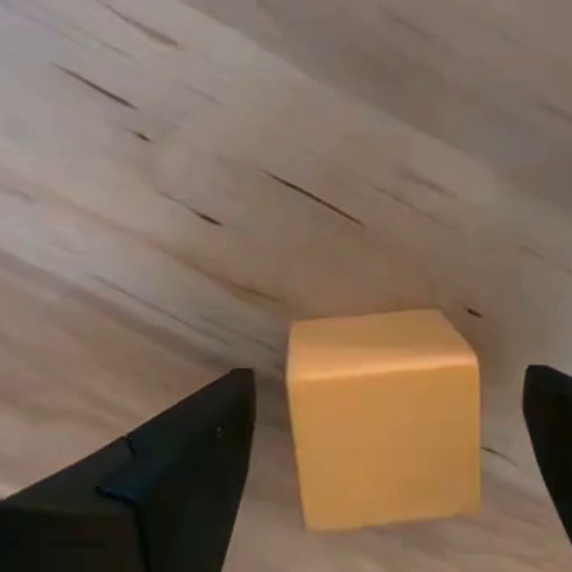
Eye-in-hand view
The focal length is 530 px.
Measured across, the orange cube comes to 0.031 meters.
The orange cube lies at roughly 0.087 meters from the camera.
